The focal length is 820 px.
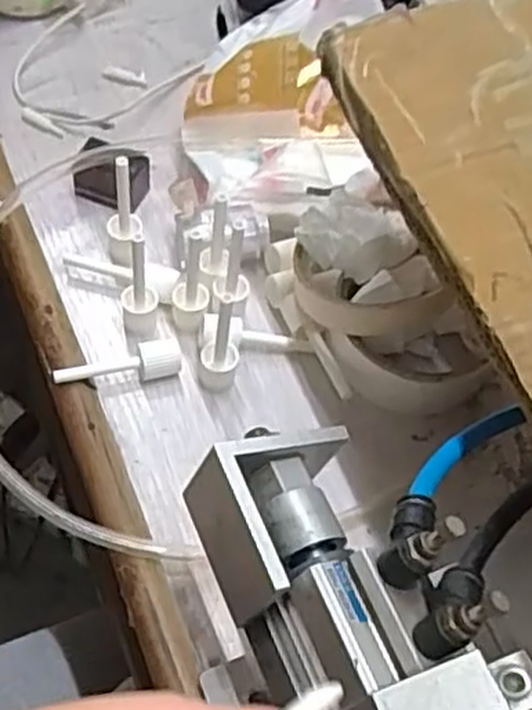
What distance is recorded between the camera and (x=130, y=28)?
0.586 meters

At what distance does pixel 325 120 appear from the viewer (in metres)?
0.516

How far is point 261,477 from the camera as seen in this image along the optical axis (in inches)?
12.55

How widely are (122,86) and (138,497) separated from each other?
0.963 ft

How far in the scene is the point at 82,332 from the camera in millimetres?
443

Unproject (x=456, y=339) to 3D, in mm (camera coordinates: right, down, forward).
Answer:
(98, -4, 459)

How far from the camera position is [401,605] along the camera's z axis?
0.895ft

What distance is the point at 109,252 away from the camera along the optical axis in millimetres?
472

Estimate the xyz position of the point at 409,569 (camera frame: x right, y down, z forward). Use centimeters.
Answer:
(4.7, 7.3, 27.2)

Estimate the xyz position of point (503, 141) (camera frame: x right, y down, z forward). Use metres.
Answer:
(0.087, -0.075, 0.346)

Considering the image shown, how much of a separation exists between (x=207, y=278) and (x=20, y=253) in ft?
0.342

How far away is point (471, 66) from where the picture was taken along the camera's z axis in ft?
1.203

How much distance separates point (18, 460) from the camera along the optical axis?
1131 millimetres

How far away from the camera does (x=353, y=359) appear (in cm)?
42.6
